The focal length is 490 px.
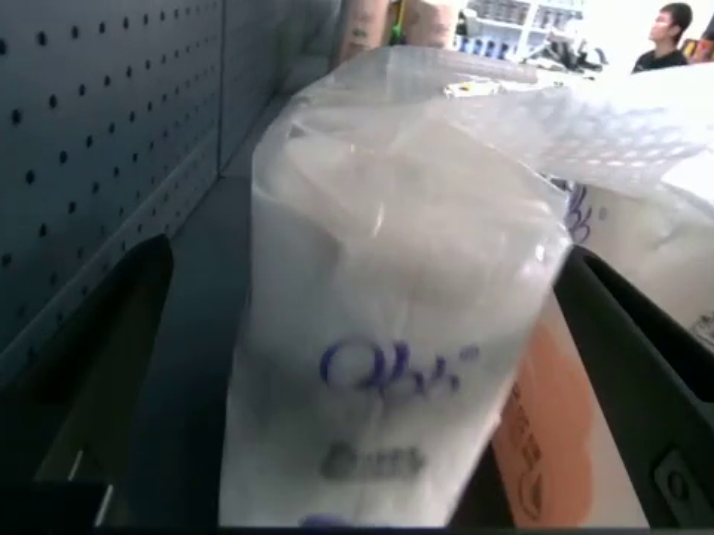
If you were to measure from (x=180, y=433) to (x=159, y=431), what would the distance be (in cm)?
1.0

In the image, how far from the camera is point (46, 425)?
0.069 metres

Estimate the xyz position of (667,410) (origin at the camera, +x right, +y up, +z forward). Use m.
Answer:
(0.051, -0.024, 0.084)

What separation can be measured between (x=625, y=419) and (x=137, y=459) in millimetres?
212

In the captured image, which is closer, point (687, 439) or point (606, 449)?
point (687, 439)

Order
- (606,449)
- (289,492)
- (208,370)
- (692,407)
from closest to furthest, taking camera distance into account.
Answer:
(692,407) < (289,492) < (606,449) < (208,370)

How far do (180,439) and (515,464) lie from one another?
6.38 inches

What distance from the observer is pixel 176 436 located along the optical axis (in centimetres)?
23.9

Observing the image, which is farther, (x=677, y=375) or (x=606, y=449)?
(x=606, y=449)

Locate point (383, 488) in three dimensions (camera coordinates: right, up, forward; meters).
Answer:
(0.006, -0.053, 0.117)

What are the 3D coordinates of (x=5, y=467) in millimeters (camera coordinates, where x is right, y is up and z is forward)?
(-48, -27, 62)

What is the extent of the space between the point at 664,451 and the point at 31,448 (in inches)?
3.92

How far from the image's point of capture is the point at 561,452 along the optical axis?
0.194 metres

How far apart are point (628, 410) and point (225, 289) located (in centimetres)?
29.9

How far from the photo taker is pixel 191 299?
0.336 metres

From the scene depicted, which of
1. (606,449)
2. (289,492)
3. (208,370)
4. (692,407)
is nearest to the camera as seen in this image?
(692,407)

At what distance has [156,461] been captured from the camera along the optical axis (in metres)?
0.224

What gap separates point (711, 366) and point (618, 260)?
0.089m

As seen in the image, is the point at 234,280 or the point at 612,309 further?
the point at 234,280

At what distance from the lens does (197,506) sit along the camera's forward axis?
0.210 m

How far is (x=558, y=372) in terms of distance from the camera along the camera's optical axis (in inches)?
7.82

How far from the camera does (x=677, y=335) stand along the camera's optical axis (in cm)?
9.4

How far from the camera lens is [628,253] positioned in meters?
0.168
